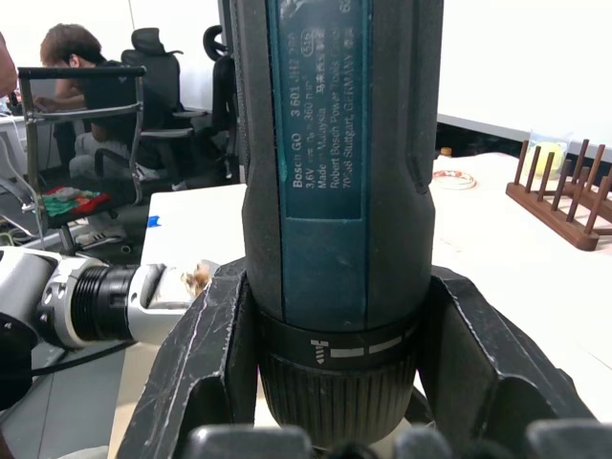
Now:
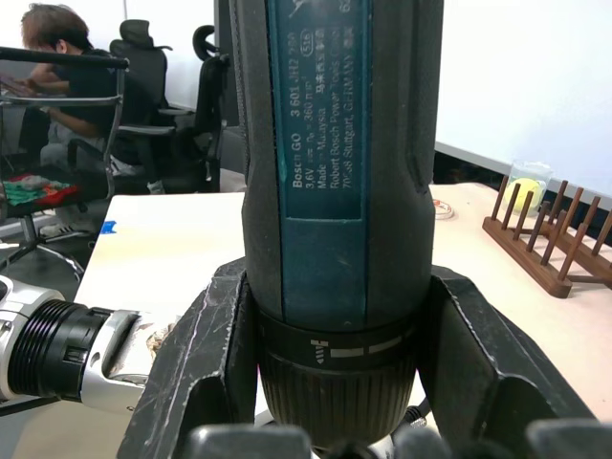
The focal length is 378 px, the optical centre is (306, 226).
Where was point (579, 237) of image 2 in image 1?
[602, 193]
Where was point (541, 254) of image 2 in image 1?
[566, 212]
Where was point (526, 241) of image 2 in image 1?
[550, 201]
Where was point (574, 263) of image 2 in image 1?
[599, 218]
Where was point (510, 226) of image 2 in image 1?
[533, 189]
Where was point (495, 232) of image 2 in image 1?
[519, 196]
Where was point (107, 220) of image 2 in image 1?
[151, 215]
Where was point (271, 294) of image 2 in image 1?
on the gripper
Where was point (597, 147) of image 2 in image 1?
out of view
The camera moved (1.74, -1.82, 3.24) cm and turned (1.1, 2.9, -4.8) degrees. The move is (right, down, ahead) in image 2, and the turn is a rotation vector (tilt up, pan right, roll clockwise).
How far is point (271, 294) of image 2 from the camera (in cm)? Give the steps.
In image 1: it moves with the camera, so can't triangulate
Depth: about 6.9 cm
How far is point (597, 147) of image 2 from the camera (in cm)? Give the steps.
In image 1: out of view, so can't triangulate
Depth: about 71.7 cm
